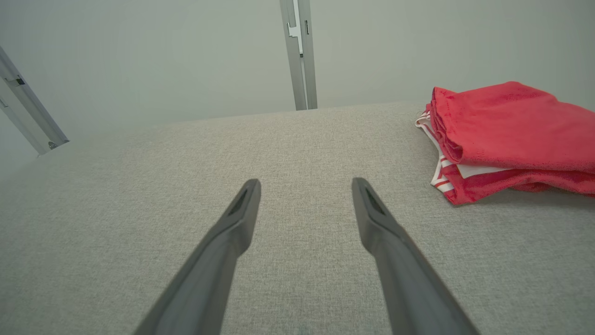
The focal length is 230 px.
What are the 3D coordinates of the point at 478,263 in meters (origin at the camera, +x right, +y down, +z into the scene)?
(0.145, 0.078, 0.176)

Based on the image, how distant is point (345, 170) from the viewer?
275 millimetres

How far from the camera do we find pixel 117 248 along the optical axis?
9.13 inches

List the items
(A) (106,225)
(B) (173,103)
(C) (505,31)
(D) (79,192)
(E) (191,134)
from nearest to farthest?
(A) (106,225)
(D) (79,192)
(E) (191,134)
(C) (505,31)
(B) (173,103)

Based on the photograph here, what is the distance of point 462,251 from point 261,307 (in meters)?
0.169

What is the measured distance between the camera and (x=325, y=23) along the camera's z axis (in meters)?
0.630

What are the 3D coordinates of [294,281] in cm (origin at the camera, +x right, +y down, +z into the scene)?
(-0.2, 9.4, 18.5)

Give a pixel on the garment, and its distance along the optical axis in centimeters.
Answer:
(506, 135), 21.5 centimeters

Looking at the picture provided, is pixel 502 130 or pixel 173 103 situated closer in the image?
pixel 502 130

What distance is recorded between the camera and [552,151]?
0.188 metres

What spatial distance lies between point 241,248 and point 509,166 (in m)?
0.233

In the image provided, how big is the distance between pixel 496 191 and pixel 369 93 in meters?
0.588

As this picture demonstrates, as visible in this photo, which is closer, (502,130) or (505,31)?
(502,130)

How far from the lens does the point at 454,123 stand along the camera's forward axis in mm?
258

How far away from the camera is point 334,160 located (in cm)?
29.5

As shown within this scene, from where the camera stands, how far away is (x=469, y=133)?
0.233 meters

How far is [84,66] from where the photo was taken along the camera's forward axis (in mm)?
739

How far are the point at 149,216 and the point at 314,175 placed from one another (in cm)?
19.6
